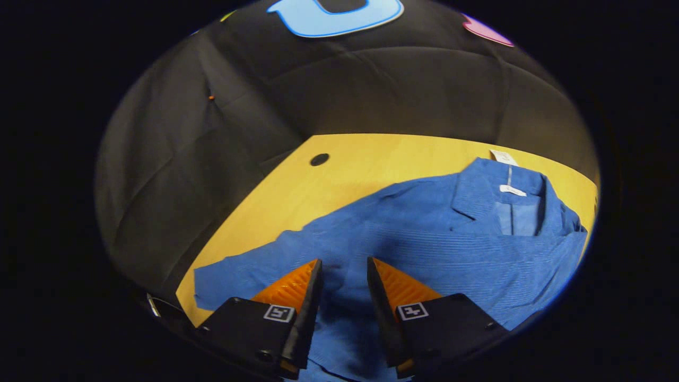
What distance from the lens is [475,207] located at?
180mm

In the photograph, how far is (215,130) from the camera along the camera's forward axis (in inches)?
20.06

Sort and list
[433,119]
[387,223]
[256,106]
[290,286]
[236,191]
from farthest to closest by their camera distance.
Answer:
[236,191] → [256,106] → [433,119] → [387,223] → [290,286]

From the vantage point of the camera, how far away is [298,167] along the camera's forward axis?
0.42 metres

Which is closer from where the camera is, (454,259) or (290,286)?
(290,286)

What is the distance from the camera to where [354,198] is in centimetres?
28.1

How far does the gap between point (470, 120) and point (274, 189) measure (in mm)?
498

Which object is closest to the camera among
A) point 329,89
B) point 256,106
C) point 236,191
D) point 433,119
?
point 433,119

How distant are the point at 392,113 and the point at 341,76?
0.17 m

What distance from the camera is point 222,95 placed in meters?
0.38

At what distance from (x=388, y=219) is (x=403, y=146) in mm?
224

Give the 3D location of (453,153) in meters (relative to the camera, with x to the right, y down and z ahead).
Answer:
(0.234, -0.099, 0.290)

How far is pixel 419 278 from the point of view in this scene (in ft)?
0.51

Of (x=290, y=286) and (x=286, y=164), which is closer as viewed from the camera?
(x=290, y=286)

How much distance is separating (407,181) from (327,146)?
284mm

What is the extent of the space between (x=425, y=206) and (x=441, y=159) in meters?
0.15

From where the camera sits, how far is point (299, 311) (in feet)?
0.23

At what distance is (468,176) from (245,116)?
2.160 ft

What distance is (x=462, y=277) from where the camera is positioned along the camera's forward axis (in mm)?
130

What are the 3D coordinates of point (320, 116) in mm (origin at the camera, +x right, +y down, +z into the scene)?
(-65, -268, 458)

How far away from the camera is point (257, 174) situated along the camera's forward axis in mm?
718

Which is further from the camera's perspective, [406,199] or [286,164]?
[286,164]

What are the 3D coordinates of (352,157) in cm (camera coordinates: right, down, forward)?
(2.4, -9.6, 37.5)
